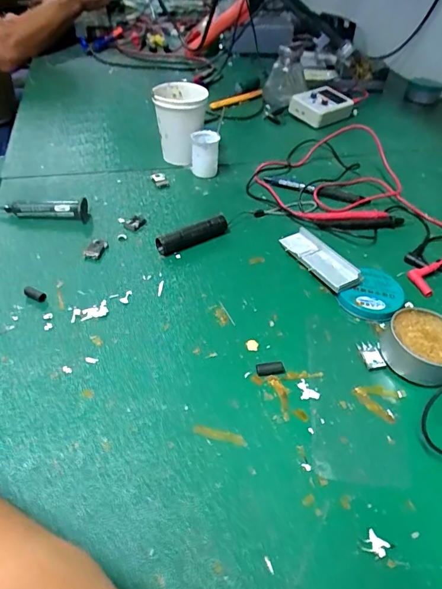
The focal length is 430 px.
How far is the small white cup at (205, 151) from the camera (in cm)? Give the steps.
Opposite edges: (205, 129), (205, 178)
Physical size ≈ 6.6 cm
Apparent size = 178 - 129 = 49 px
Depth = focal length × physical size / apparent size = 430 × 6.6 / 49 = 57.9 cm
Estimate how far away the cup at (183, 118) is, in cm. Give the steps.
Opposite edges: (180, 81), (179, 166)
Physical size ≈ 11.9 cm
Apparent size = √((180 - 179)² + (166 - 81)²) = 85 px
Depth = focal length × physical size / apparent size = 430 × 11.9 / 85 = 60.2 cm
